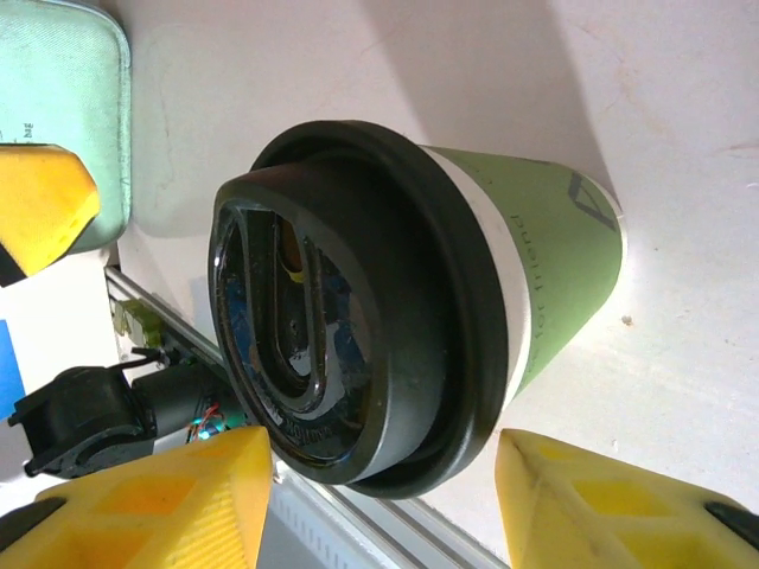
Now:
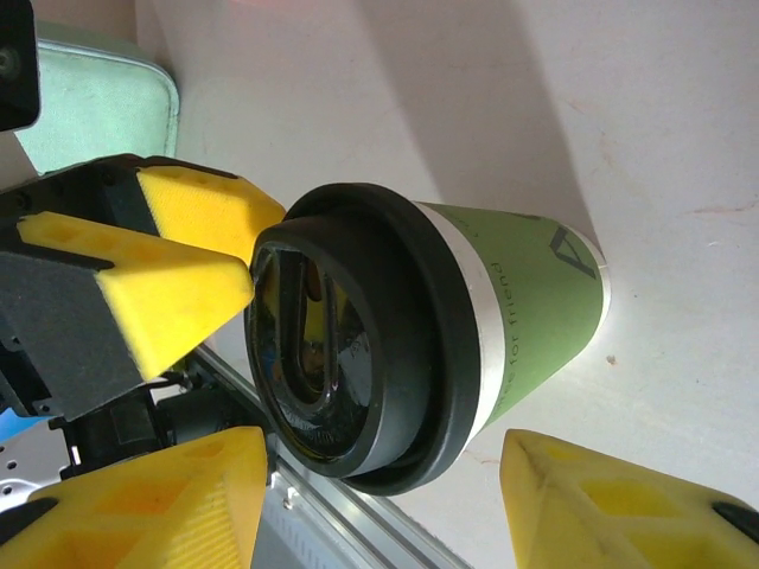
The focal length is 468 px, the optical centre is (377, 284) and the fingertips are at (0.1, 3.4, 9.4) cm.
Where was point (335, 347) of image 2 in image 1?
[323, 329]
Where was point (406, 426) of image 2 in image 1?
[417, 423]
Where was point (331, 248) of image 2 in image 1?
[312, 205]
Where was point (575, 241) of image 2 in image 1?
[591, 188]
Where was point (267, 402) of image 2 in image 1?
[245, 395]
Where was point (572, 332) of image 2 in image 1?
[593, 294]
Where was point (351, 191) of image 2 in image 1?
[336, 131]
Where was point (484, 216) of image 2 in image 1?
[492, 160]
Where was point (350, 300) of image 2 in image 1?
[340, 270]
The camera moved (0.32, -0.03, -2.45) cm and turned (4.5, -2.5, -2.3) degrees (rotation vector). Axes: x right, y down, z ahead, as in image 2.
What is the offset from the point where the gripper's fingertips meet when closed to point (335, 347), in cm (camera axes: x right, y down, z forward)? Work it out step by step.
In image 1: (323, 329)
Lens distortion: small
Without the rotation = (323, 329) rotated by (-4.5, 2.5, 2.3) degrees = (341, 364)
Shift in y = 364 - 347 = 17 px
Pixels from centre = 364 - 284 = 80 px
Depth = (focal length * move down - pixels from centre * move ahead) / shift = (468 * (-0.03) - 80 * (-2.45)) / 17 = (-14.04 - (-196)) / 17 = 181.96 / 17 = 10.7 cm
Right of the camera = (x - centre x) * depth / focal length = (335 - 377) * 10.7 / 468 = -1.0 cm
Down from the camera = (y - centre y) * depth / focal length = (347 - 284) * 10.7 / 468 = 1.4 cm
From the fingertips = (right, down, depth) - fingertips = (-1.0, 1.4, 10.7) - (0.1, 3.4, 9.4) = (-1.1, -2.0, 1.3) cm
Between the fingers? no
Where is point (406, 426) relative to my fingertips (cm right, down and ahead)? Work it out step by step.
In image 1: (417, 423)
Lens distortion: small
Without the rotation = (417, 423) rotated by (-4.5, 2.5, 2.3) degrees = (432, 467)
Shift in y = 467 - 426 = 41 px
Pixels from centre = 467 - 284 = 183 px
Depth = (focal length * move down - pixels from centre * move ahead) / shift = (468 * (-0.03) - 183 * (-2.45)) / 41 = (-14.04 - (-448.35)) / 41 = 434.31 / 41 = 10.6 cm
Right of the camera = (x - centre x) * depth / focal length = (406 - 377) * 10.6 / 468 = 0.7 cm
Down from the camera = (y - centre y) * depth / focal length = (426 - 284) * 10.6 / 468 = 3.2 cm
From the fingertips = (right, down, depth) - fingertips = (0.7, 3.2, 10.6) - (0.1, 3.4, 9.4) = (0.6, -0.2, 1.2) cm
Between the fingers? maybe
